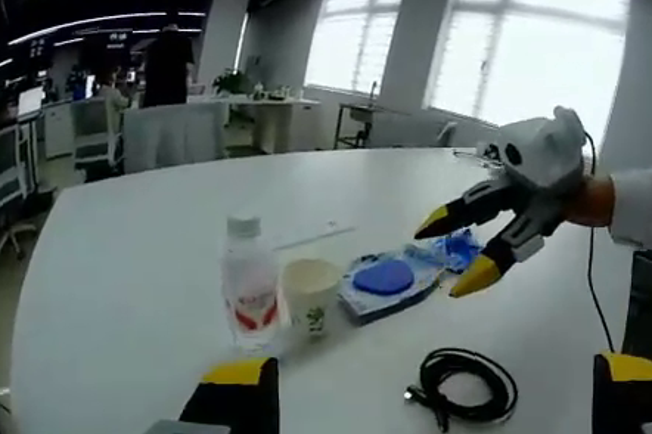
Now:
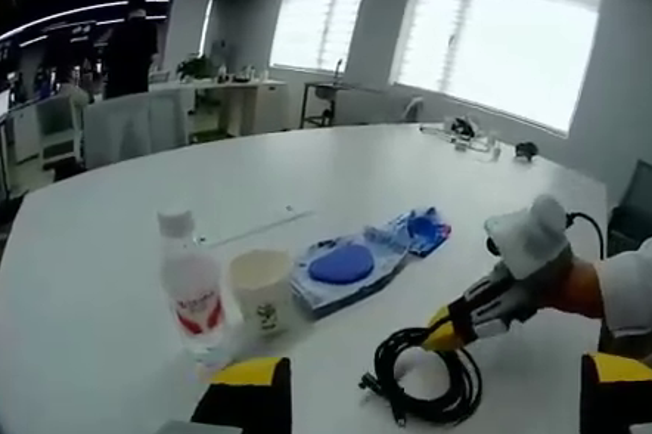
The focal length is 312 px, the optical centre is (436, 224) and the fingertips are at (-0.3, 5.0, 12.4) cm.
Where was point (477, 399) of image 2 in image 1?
[512, 407]
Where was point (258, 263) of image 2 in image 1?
[310, 270]
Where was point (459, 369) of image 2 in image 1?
[494, 379]
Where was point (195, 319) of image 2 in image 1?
[252, 315]
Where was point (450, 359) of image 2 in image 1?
[487, 369]
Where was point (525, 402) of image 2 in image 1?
[556, 411]
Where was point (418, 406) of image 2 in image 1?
[458, 413]
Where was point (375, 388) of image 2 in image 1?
[420, 397]
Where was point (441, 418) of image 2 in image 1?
[480, 425]
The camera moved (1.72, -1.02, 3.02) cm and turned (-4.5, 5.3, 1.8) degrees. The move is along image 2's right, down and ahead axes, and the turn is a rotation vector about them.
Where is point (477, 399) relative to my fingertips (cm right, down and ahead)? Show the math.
Same point in image 1: (512, 407)
Lens distortion: too large to triangulate
Depth ≈ 29.3 cm
Right of the camera ≈ 4.4 cm
Down from the camera ≈ 18.6 cm
From the fingertips = (right, down, depth) - fingertips = (4.4, 18.6, 29.3) - (-0.3, 5.0, 12.4) = (4.7, 13.6, 16.9) cm
Between the fingers? no
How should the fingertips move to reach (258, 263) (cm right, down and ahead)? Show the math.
Same point in image 1: (310, 270)
Lens distortion: too large to triangulate
Depth ≈ 29.8 cm
Right of the camera ≈ -19.3 cm
Down from the camera ≈ 4.2 cm
From the fingertips = (right, down, depth) - fingertips = (-19.3, 4.2, 29.8) - (-0.3, 5.0, 12.4) = (-19.0, -0.8, 17.4) cm
Between the fingers? no
